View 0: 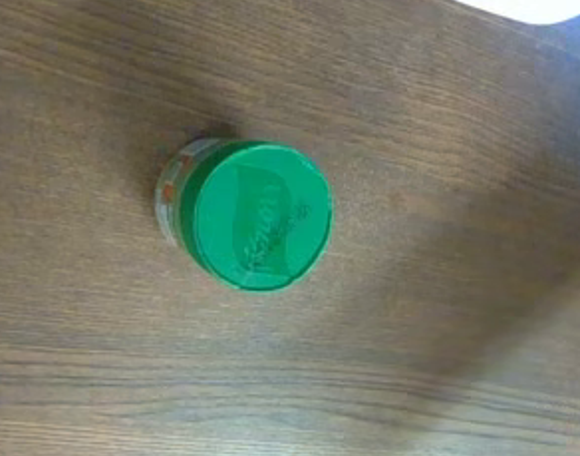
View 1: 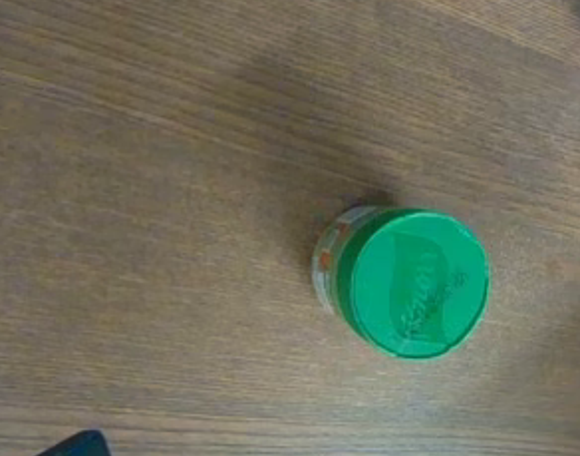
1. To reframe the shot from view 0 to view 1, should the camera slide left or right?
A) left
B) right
A
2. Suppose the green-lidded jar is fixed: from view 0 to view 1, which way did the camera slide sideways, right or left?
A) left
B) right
A
